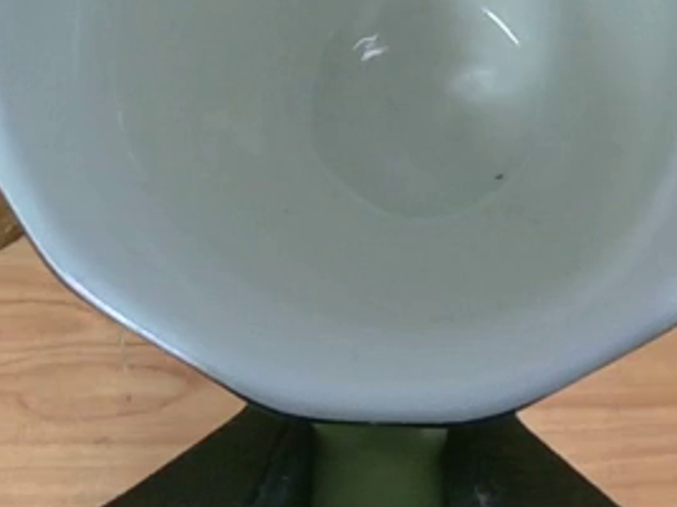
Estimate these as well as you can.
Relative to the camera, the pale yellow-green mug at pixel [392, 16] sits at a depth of 0.126 m.
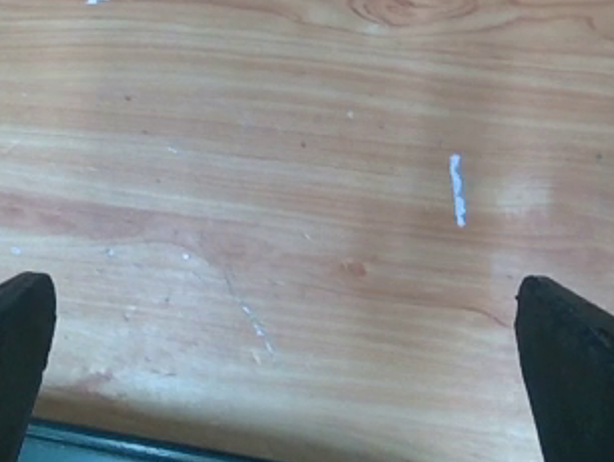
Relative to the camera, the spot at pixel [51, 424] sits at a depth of 0.286 m.
